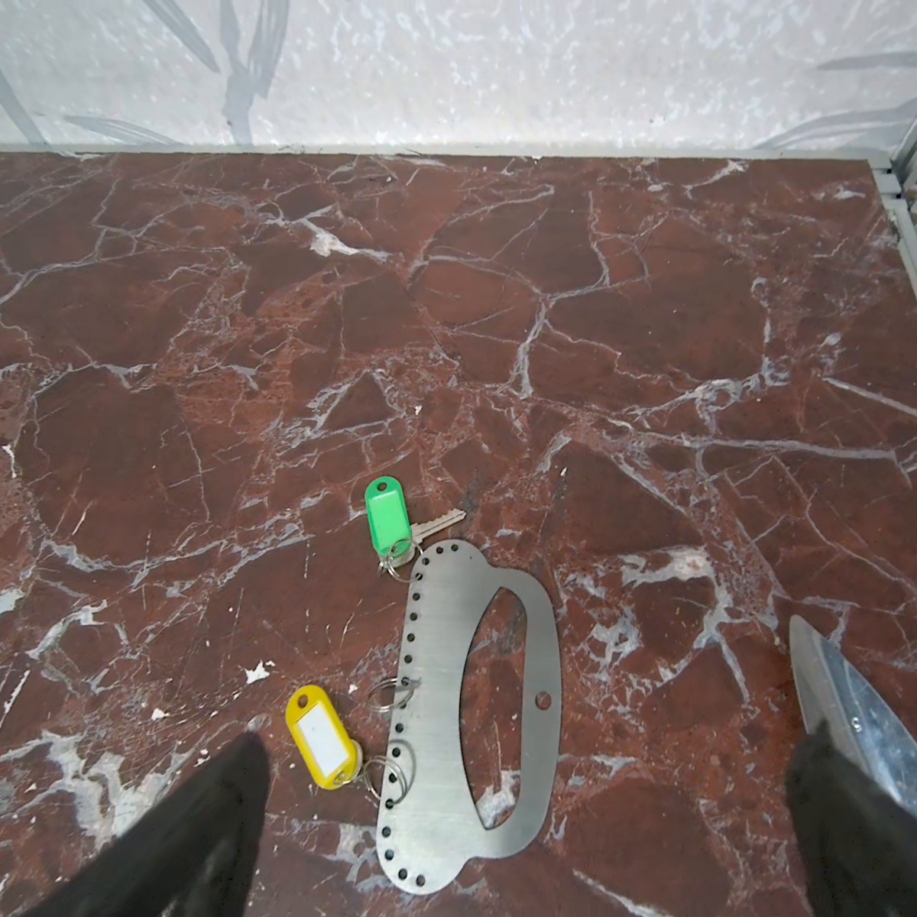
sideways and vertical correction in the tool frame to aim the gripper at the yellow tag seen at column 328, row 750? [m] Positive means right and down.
[-0.091, 0.143]
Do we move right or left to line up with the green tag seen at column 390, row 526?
left
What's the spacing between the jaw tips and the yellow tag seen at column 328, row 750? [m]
0.199
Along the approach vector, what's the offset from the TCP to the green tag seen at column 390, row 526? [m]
0.190
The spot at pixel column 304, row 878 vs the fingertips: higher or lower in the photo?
lower
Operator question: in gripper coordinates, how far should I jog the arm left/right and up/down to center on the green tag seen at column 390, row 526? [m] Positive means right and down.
[-0.073, 0.078]
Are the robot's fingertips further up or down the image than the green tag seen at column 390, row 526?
down
